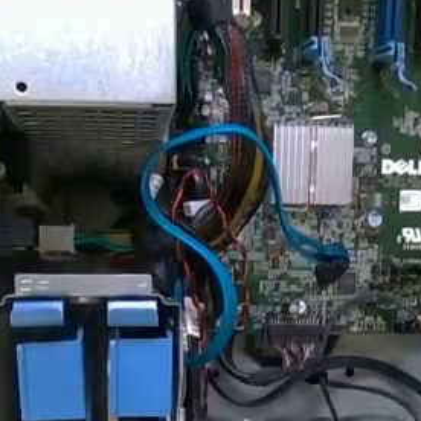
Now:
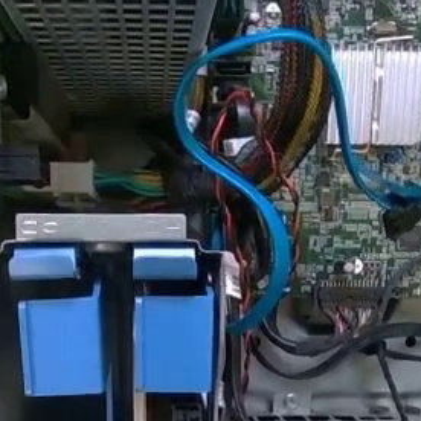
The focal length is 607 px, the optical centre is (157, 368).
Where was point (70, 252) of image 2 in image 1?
[59, 304]
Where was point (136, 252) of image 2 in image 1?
[110, 304]
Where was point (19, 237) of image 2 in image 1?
[17, 292]
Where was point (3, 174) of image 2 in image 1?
[3, 241]
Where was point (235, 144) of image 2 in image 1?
[193, 206]
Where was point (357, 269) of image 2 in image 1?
[301, 309]
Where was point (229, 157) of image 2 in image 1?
[188, 219]
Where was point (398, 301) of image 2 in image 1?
[338, 337]
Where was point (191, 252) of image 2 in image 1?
[154, 304]
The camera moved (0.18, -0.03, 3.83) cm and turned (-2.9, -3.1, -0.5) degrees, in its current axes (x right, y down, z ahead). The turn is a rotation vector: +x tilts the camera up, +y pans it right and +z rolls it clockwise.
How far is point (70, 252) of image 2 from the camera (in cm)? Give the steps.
Match in image 1: (59, 304)
Lens distortion: small
With the camera's turn undone = (59, 304) rotated by (2.9, 3.1, 0.5) degrees = (93, 273)
Parallax in x = 93 − 70 = 23 px
Pixels from centre = 93 − 157 = -64 px
Depth = (focal length × move right − pixels from centre × move ahead) ÷ parallax = (607 × 0.18 − (-64) × 3.83) ÷ 23 = (109.26 − (-245.12)) ÷ 23 = 354.38 ÷ 23 = 15.4 cm
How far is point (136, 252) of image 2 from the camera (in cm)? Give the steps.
Match in image 1: (110, 304)
Lens distortion: small
With the camera's turn undone = (110, 304) rotated by (2.9, 3.1, 0.5) degrees = (143, 273)
Parallax in y = 273 − 252 = 21 px
Pixels from centre = 273 − 368 = -95 px
Depth = (focal length × move down − pixels from centre × move ahead) ÷ parallax = (607 × (-0.03) − (-95) × 3.83) ÷ 21 = (-18.21 − (-363.85)) ÷ 21 = 345.64 ÷ 21 = 16.5 cm
